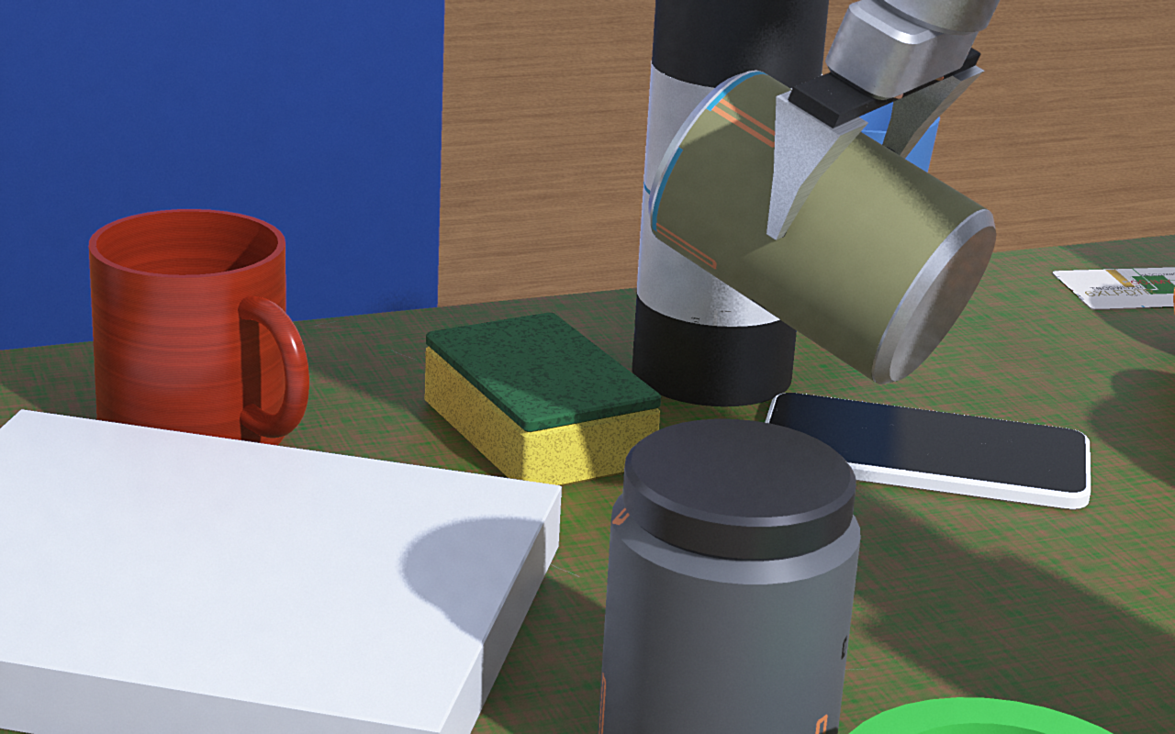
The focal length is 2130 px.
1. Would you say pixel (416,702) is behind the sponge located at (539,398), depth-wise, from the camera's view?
nope
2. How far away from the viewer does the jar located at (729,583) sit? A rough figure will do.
64 cm
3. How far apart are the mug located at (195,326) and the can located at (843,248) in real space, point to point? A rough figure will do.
28 cm
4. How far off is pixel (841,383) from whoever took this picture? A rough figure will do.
101 cm
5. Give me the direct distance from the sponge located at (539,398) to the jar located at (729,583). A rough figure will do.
26 cm
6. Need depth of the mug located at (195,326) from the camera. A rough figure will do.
87 cm
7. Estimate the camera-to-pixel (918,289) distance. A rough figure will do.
74 cm
